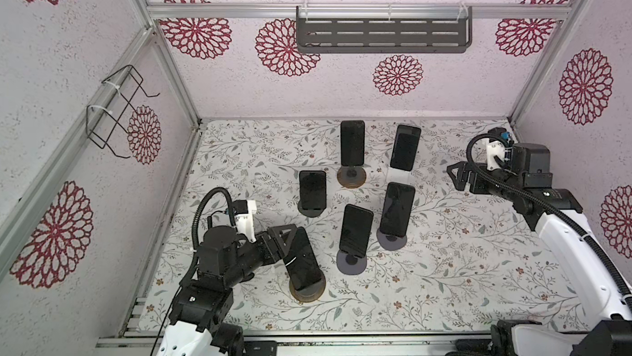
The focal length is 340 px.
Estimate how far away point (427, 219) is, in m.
0.99
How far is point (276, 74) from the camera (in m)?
1.14
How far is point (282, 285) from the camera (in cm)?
86.2
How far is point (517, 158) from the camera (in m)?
0.64
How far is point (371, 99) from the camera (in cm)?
123.1
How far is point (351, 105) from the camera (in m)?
1.25
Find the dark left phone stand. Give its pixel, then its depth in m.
(307, 208), 0.961 m
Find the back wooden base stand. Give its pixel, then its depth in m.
(349, 177), 1.074 m
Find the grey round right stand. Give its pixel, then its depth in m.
(389, 241), 0.937 m
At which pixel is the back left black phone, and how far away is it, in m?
(352, 136), 0.976 m
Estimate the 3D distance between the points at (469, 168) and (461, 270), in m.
0.32
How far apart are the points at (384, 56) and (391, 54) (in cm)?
2.5
